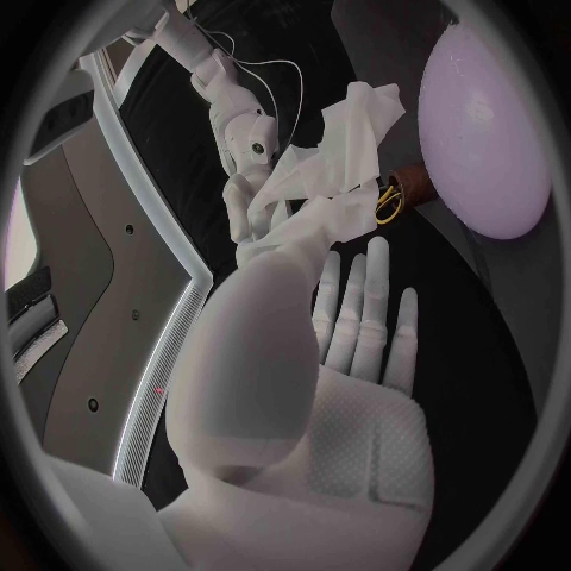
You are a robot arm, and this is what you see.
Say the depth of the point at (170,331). 42.0 inches
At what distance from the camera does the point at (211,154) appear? 37.3 inches
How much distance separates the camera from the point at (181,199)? 45.3 inches
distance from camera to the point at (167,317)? 42.3 inches
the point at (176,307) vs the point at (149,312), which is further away The point at (176,307)
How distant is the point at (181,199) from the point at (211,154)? 17.7 inches
